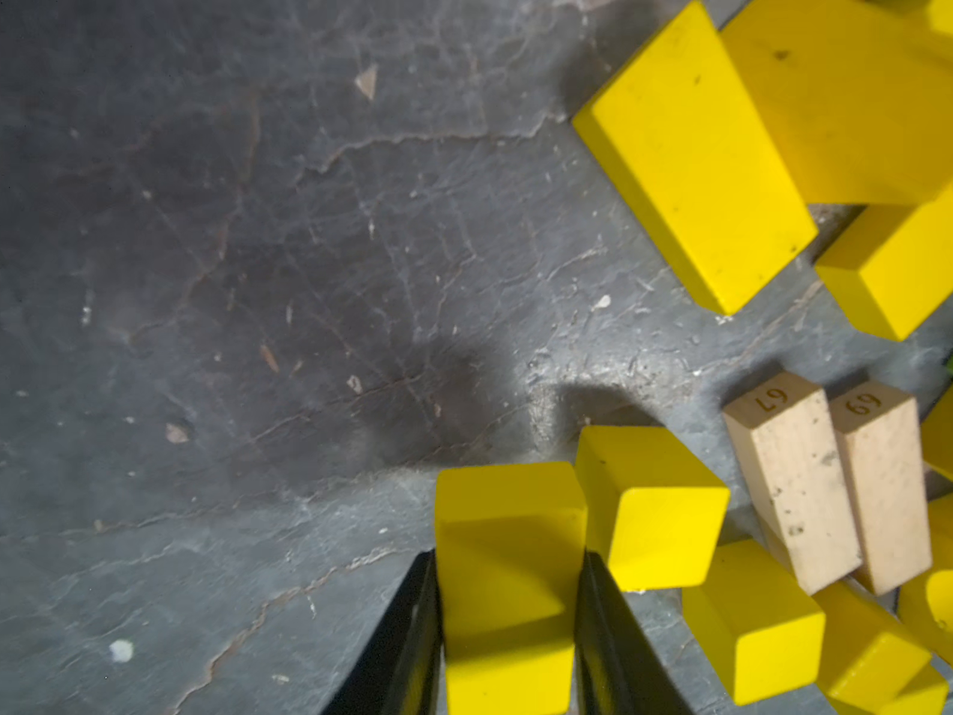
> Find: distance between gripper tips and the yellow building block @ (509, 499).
Distance is 2.6 centimeters.
